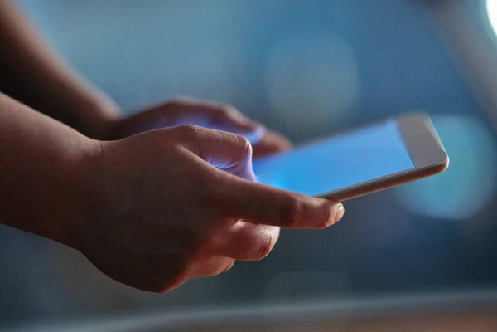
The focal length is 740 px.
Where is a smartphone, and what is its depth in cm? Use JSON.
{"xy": [359, 160], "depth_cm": 43.2}
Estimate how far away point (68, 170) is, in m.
0.355
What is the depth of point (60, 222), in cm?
36.0
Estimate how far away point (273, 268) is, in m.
0.616
